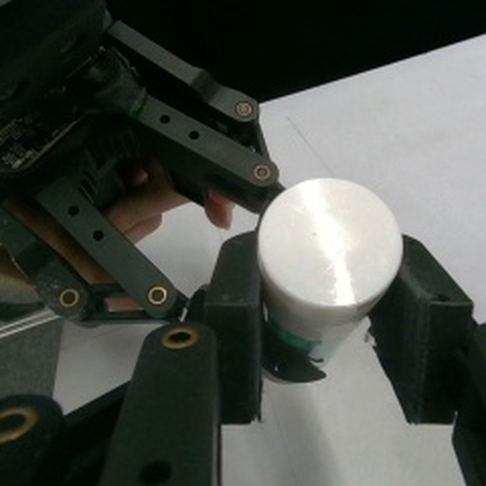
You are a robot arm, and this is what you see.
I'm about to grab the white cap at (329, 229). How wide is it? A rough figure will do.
Approximately 3 centimeters
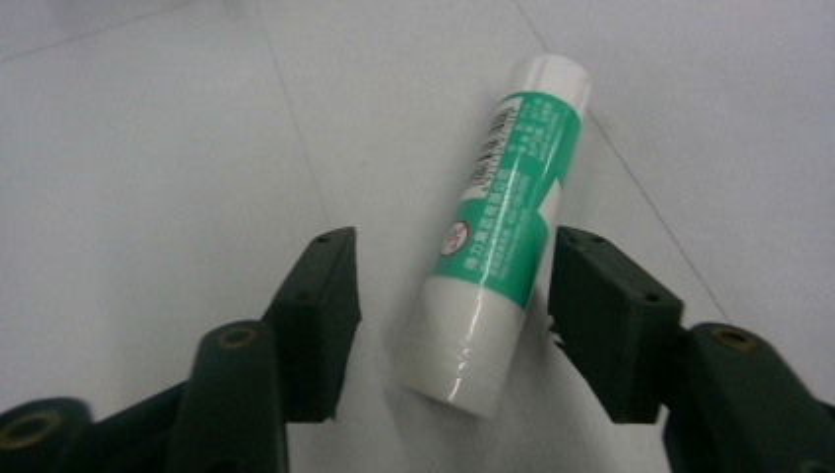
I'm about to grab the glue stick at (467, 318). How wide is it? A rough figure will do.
Approximately 2 centimeters
